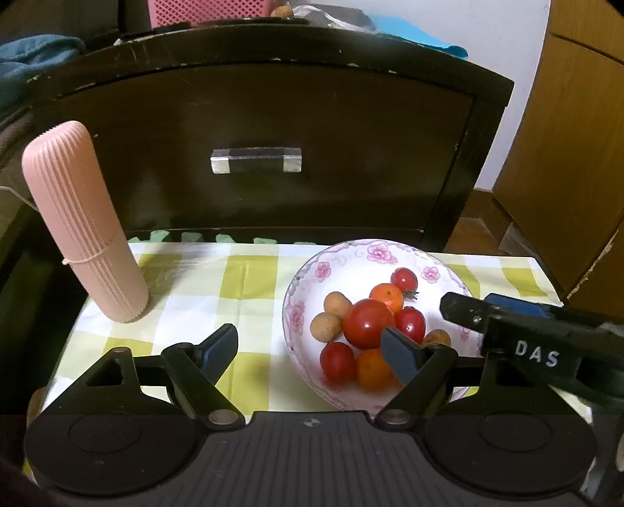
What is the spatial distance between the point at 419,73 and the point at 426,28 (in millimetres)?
458

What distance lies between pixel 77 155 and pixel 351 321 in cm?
23.3

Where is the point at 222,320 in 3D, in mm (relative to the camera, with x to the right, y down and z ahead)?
(-81, 51, 258)

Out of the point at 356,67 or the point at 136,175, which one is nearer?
the point at 356,67

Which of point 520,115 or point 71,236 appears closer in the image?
point 71,236

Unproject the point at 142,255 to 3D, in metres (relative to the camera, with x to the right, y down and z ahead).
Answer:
(-0.196, -0.011, 0.303)

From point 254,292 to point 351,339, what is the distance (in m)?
0.108

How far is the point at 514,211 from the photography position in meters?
0.707

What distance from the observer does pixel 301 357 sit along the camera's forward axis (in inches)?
8.48

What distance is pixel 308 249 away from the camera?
0.322m

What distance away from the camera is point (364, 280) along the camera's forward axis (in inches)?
11.39

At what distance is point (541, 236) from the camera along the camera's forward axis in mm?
609

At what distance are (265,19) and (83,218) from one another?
23.7 centimetres

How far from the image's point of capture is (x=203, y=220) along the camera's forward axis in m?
0.335

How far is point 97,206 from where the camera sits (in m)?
0.168

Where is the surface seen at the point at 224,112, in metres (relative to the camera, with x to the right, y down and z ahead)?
(-0.082, -0.145, 0.243)

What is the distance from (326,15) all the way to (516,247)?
78.0cm

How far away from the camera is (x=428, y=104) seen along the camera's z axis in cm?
25.1

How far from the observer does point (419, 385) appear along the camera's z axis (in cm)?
7.2

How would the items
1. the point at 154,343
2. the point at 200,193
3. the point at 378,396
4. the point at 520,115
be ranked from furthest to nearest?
the point at 520,115 → the point at 200,193 → the point at 154,343 → the point at 378,396

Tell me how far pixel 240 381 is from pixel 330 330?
0.278 ft

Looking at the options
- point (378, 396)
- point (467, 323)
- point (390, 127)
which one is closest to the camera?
point (467, 323)

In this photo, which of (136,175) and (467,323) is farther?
(136,175)
